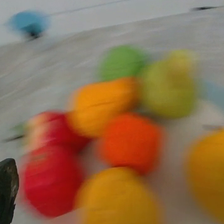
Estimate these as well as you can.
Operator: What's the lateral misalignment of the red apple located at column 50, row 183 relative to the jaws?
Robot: Left by 0.069 m
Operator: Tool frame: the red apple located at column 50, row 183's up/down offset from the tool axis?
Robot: Down by 0.094 m
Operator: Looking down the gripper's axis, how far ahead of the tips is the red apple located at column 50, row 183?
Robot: 0.076 m
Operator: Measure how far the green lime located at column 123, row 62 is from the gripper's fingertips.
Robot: 0.209 m
